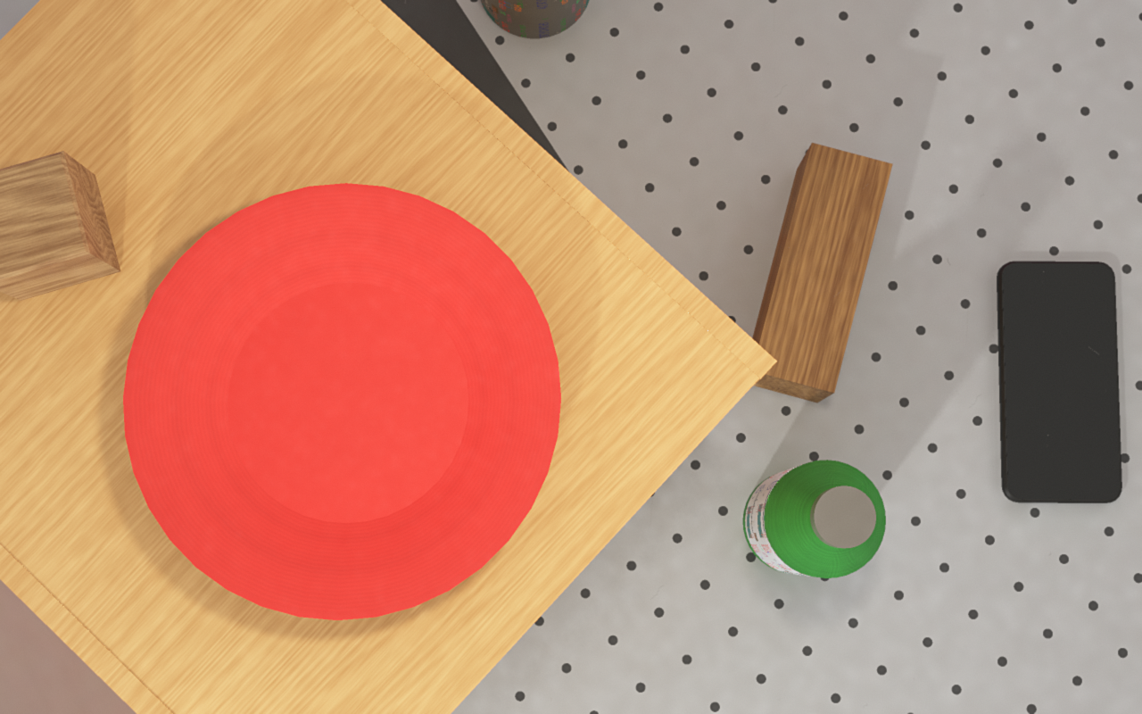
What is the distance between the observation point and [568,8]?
3.026ft

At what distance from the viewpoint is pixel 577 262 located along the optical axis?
0.616 m

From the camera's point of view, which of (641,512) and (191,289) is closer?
(191,289)

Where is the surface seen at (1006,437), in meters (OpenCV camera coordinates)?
(0.261, 0.048, 0.922)

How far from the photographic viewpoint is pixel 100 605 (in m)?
0.601

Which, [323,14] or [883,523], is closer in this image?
[323,14]

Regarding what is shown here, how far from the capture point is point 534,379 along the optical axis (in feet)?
1.949

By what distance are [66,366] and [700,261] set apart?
439 millimetres

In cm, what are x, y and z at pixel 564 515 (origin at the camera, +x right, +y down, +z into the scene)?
(-0.3, 6.2, 60.4)

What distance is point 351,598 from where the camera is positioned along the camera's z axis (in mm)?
584

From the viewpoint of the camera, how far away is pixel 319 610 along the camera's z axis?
58.1 centimetres

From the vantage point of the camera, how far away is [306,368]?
60.8 centimetres

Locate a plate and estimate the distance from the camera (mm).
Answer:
[342, 402], 606 mm

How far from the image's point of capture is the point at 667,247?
946 millimetres

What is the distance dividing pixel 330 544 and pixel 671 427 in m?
0.141

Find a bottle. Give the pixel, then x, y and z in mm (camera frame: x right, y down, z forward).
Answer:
(815, 519), at (118, 79, 745)

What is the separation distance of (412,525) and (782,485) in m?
0.265

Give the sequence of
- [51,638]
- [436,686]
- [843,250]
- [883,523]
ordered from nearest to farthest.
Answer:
[436,686]
[883,523]
[843,250]
[51,638]

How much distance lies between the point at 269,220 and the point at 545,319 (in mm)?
115
